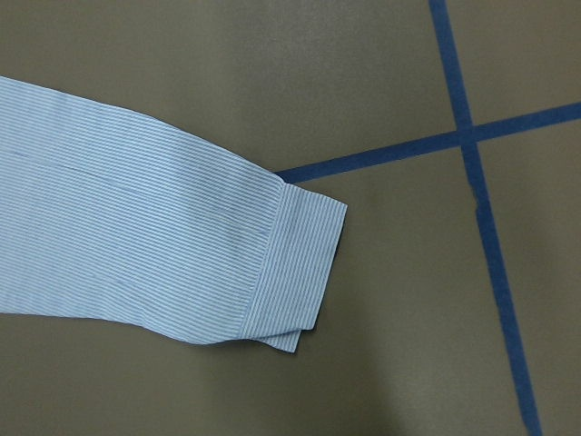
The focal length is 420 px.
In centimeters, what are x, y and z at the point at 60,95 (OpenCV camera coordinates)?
(-16.6, -8.7, 30.1)

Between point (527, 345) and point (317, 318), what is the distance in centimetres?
13.1

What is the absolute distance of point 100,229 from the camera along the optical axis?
29.9cm

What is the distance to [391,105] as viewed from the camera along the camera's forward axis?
0.882 feet

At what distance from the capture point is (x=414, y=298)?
26.9 cm

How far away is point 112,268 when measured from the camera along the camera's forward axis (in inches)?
11.64

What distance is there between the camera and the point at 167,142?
288 mm

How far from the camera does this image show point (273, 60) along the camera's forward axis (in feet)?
0.920

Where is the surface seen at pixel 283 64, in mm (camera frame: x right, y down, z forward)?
(-5, -102, 279)

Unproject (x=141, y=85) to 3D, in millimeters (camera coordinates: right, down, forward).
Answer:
(-106, -92, 295)

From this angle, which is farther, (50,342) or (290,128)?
(50,342)

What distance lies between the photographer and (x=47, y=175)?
304mm

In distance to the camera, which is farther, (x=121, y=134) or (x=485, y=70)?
(x=121, y=134)

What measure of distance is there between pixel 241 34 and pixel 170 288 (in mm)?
179

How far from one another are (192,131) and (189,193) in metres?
0.044

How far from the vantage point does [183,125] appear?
29.1 cm

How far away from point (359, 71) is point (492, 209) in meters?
0.121

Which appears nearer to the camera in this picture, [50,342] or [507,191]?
[507,191]

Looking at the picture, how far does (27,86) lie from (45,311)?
6.43 inches

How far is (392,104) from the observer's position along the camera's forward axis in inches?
10.58

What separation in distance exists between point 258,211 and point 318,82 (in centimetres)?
9.4
